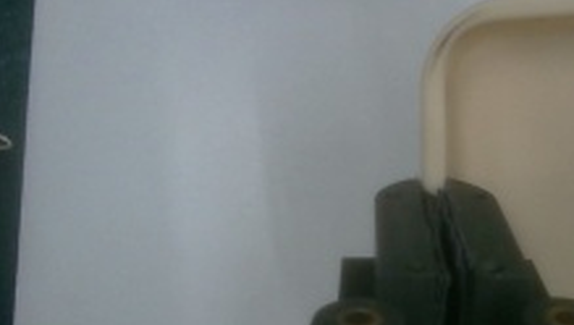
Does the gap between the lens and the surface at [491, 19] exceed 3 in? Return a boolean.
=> true
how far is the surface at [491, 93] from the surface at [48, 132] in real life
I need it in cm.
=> 13.9
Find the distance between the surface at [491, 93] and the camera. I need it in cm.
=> 14.3
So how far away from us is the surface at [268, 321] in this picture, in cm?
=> 17.0
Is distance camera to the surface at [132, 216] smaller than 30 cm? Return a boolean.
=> true
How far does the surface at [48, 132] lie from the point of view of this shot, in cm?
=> 19.7
